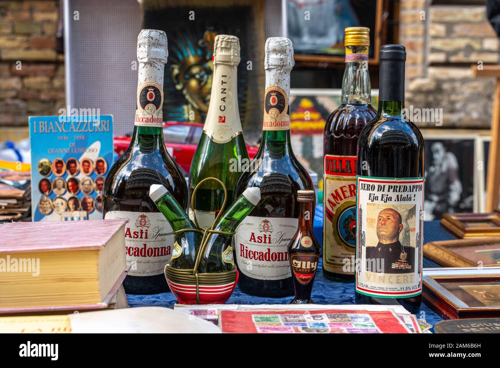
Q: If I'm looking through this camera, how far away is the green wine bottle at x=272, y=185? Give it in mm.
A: 923
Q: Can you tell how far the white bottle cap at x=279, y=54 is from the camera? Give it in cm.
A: 91.5
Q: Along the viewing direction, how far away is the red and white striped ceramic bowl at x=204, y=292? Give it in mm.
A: 860
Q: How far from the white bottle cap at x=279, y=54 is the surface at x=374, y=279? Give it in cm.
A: 29.7
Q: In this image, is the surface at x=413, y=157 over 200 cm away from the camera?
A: no
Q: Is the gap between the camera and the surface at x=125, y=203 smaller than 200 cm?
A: yes
